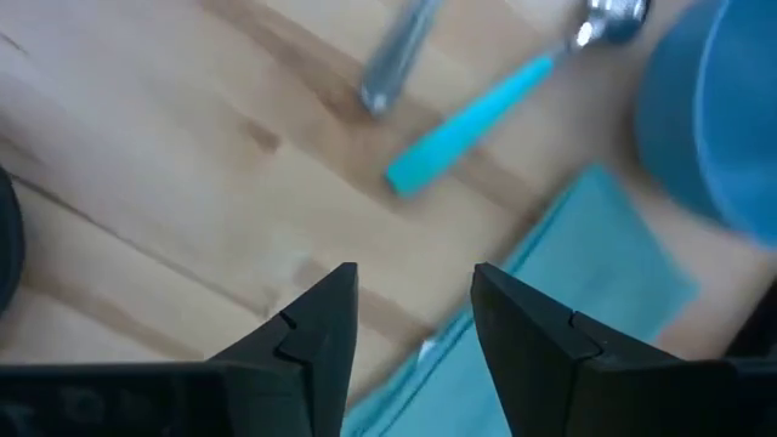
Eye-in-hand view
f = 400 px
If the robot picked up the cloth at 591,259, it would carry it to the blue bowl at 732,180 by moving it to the right in the frame.
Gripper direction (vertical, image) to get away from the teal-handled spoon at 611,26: down.
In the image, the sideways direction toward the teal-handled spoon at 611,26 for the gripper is right.
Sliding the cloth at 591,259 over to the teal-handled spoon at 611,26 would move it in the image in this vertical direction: up.
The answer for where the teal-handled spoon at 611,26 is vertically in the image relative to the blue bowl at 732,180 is up.
